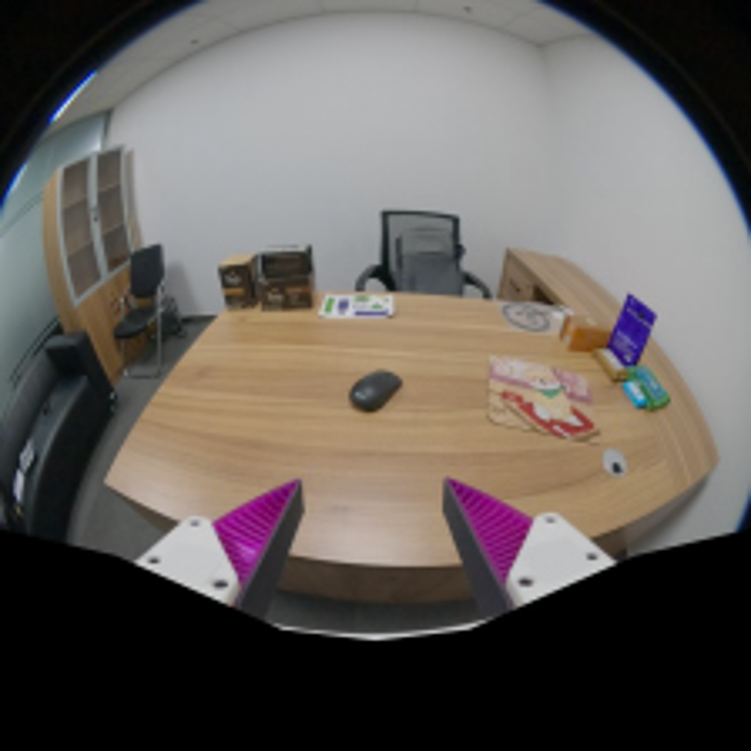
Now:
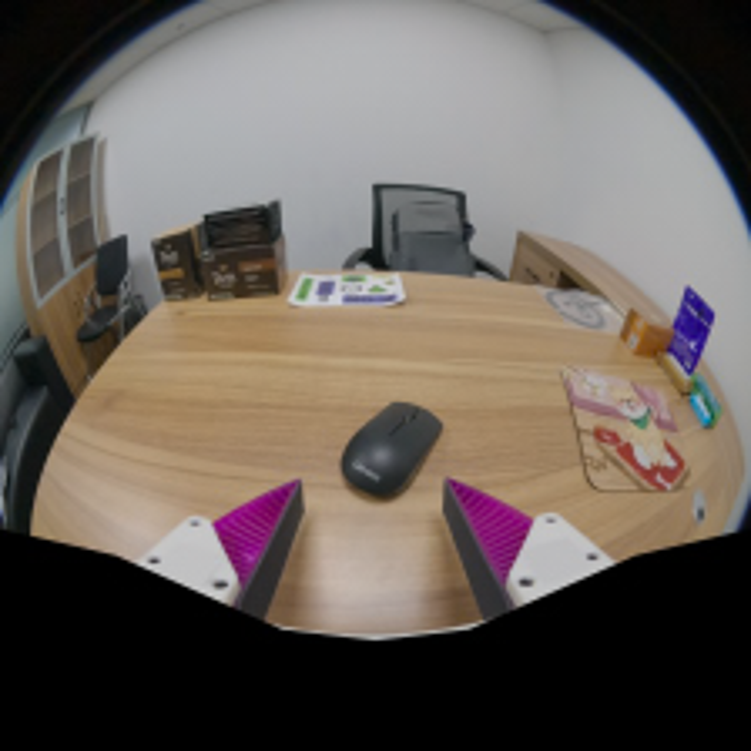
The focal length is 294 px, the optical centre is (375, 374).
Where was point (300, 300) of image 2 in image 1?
[326, 312]
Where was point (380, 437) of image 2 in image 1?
[368, 382]
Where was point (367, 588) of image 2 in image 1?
[357, 448]
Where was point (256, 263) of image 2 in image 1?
[297, 287]
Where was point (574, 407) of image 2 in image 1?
[491, 378]
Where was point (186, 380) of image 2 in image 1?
[259, 359]
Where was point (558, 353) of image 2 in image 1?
[492, 347]
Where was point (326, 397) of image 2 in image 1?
[343, 368]
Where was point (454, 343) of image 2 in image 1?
[420, 341]
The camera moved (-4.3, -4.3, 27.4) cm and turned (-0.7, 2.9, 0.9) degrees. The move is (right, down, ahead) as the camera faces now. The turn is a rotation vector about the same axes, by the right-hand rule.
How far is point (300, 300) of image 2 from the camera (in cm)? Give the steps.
In image 1: (326, 312)
Lens distortion: small
With the camera's turn undone = (326, 312) rotated by (0.7, -2.9, -0.9) degrees = (309, 309)
Disparity in x = 309 - 300 = 9 px, too small to triangulate
Estimated depth ≈ 47.8 cm
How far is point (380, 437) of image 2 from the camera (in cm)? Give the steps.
In image 1: (368, 382)
Lens distortion: small
With the camera's turn undone = (368, 382) rotated by (0.7, -2.9, -0.9) degrees = (353, 379)
Disparity in y = 379 - 437 = -58 px
Pixels from centre = 379 - 374 = 5 px
Depth = (focal length * move down - pixels from centre * move ahead) / disparity = (294 * (-4.3) - 5 * 27.4) / (-58) = (-1264.2 - 137) / (-58) = -1401.2 / (-58) = 24.2 cm
